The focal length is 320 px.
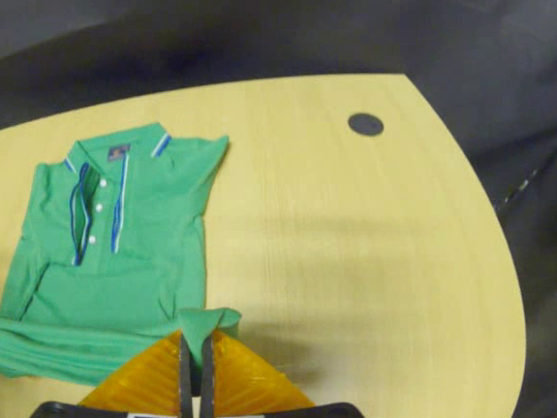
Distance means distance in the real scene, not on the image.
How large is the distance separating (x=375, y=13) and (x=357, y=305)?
490 mm

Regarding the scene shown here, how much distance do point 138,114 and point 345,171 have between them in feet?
1.194

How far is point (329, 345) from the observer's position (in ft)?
0.902

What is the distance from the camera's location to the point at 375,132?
1.475 ft

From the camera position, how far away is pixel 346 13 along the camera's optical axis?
41.0cm

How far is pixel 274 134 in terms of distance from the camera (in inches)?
17.52

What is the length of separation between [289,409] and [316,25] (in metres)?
0.552

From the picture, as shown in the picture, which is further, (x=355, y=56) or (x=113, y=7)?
(x=355, y=56)

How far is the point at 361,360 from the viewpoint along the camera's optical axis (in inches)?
10.48

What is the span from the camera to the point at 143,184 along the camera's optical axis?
1.238 ft

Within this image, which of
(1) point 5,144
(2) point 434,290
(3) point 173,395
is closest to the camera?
(3) point 173,395

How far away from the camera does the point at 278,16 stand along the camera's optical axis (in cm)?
41.6

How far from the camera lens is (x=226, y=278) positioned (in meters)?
0.315

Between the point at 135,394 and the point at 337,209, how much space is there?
32.2cm

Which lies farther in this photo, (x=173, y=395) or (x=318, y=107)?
(x=318, y=107)

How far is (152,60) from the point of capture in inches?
18.38

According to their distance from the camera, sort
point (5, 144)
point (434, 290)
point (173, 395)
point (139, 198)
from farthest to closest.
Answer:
1. point (5, 144)
2. point (139, 198)
3. point (434, 290)
4. point (173, 395)

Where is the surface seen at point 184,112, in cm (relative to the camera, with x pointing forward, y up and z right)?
(48.0, 18.3, -15.1)

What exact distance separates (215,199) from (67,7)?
0.445m

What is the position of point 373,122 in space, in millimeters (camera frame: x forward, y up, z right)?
(462, 150, 157)

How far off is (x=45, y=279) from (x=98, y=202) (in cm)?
14.0

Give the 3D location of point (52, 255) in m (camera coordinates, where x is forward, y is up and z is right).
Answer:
(0.307, -0.070, -0.275)

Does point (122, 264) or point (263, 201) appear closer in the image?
point (122, 264)
